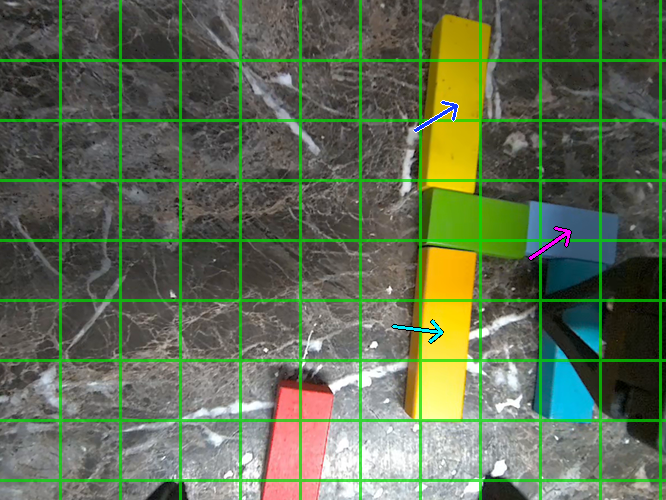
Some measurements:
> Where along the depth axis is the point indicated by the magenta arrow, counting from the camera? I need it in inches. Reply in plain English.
The distance between the lens and the point indicated by the magenta arrow is 8.8in.
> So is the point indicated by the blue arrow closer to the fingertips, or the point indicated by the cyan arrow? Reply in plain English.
The hand is nearer to either the point indicated by the blue arrow or the point indicated by the cyan arrow, and that one is the point indicated by the cyan arrow.
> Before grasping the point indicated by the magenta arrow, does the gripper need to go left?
no
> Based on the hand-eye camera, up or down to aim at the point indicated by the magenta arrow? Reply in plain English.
From the wrist cam's viewpoint, getting the tool on the point indicated by the magenta arrow means going up.
